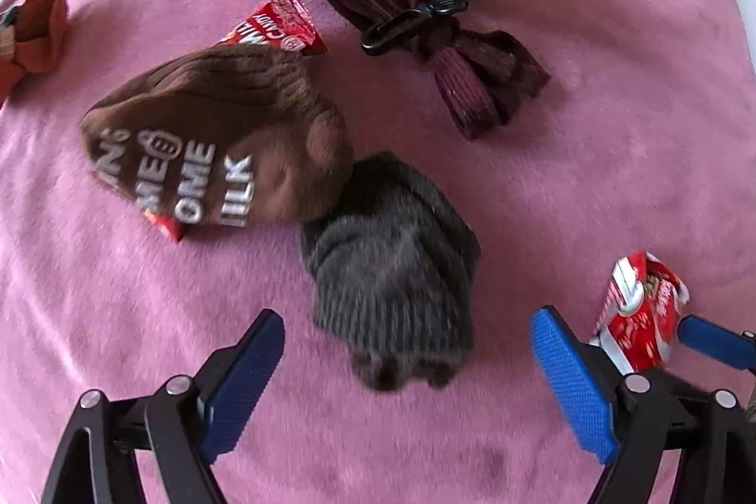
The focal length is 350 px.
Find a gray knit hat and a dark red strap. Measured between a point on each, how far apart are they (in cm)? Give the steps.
Gray knit hat: at (390, 272), depth ≈ 9.7 cm
Dark red strap: at (453, 66), depth ≈ 12.8 cm
Gap across the image ≈ 7.8 cm
Depth gap = 12.8 − 9.7 = 3.1 cm
Straight-line distance = √(gap across the image² + depth gap²) = √(7.8² + 3.1²) = 8.4 cm
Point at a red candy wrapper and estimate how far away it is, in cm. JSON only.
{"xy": [276, 28], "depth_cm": 11.0}
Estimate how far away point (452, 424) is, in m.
0.140
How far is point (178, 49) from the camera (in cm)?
12.1
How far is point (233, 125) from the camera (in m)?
0.101
